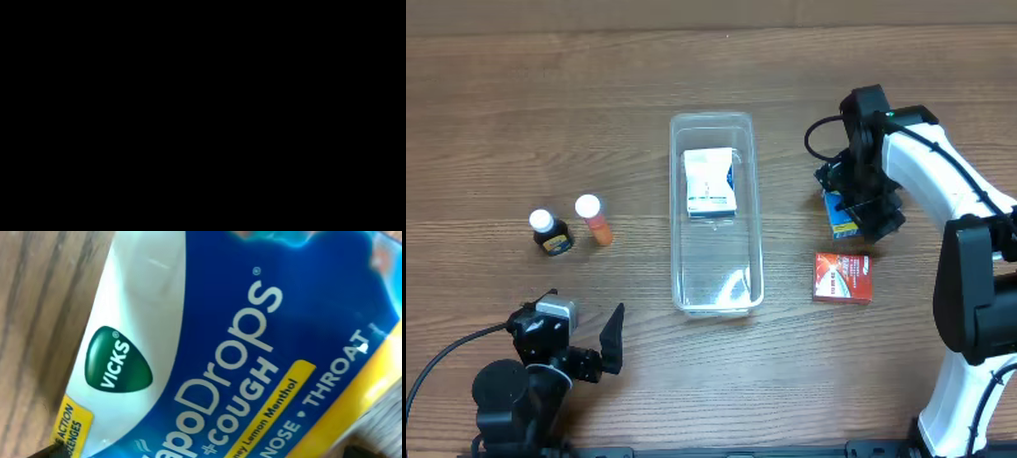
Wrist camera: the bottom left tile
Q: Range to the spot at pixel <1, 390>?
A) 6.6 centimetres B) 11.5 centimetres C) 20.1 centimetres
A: B
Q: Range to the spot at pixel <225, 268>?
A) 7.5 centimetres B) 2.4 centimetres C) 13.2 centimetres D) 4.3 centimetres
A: A
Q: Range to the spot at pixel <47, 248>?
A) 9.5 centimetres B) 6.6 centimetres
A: A
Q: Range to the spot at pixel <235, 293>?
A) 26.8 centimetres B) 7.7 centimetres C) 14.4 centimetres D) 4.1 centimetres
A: B
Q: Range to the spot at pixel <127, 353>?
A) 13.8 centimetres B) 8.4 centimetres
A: B
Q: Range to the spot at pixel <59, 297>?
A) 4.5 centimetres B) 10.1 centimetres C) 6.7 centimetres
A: B
